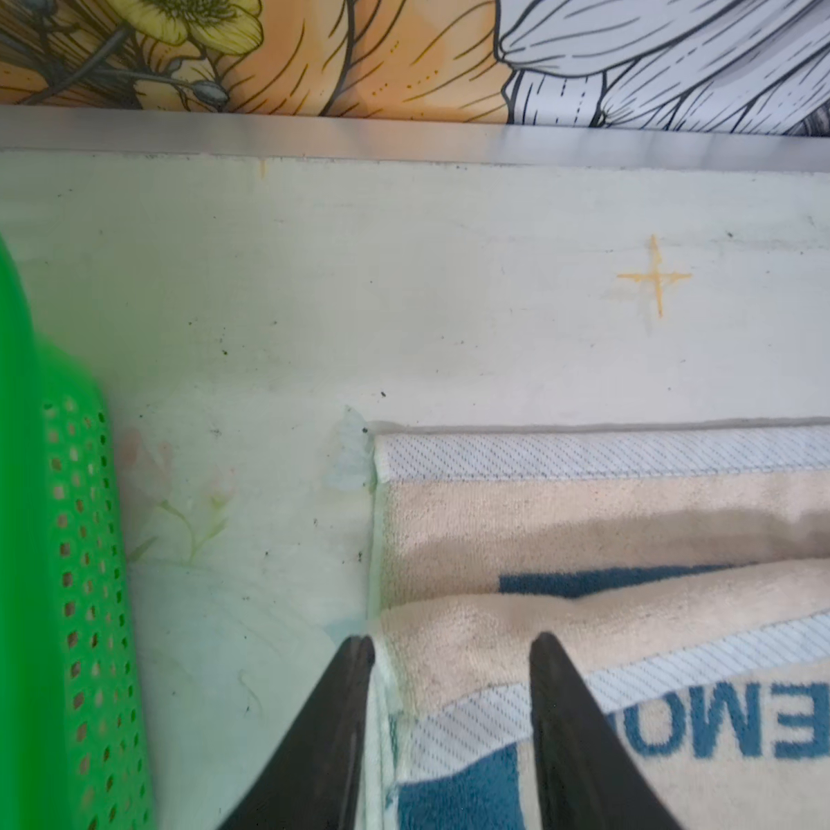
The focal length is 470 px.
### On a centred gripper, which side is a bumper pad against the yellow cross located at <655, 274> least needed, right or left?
left

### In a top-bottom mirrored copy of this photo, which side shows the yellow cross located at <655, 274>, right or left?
right

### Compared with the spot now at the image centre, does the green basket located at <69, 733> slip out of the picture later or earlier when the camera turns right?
earlier

